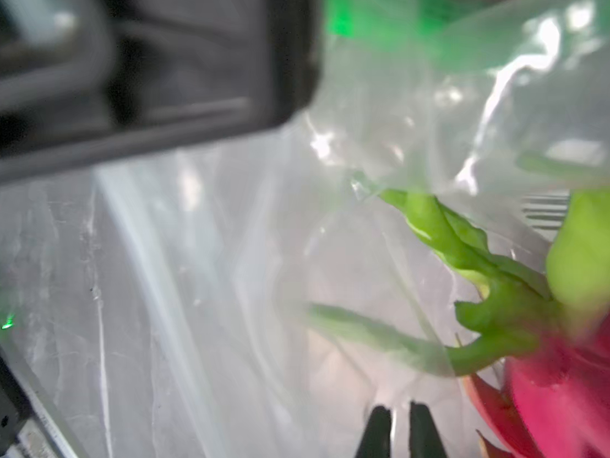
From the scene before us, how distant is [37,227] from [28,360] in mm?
113

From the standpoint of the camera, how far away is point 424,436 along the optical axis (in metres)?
0.076

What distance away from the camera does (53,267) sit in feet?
1.312

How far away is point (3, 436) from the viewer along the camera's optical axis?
0.408 meters

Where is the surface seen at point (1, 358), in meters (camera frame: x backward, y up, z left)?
(-0.425, -0.111, 0.274)

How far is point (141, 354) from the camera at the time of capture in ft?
1.149

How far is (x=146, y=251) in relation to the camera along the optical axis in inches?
13.80

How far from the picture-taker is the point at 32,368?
40.9 centimetres

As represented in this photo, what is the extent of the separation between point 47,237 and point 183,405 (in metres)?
0.200

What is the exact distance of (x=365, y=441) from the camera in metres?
0.081

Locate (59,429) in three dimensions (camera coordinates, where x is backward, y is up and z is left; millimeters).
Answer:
(-390, -163, 207)

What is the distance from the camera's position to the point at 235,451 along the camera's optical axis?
31.0cm

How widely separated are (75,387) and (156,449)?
98mm

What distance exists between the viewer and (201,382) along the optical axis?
1.058 ft

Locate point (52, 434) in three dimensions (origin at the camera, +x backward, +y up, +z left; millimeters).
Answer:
(-393, -168, 214)
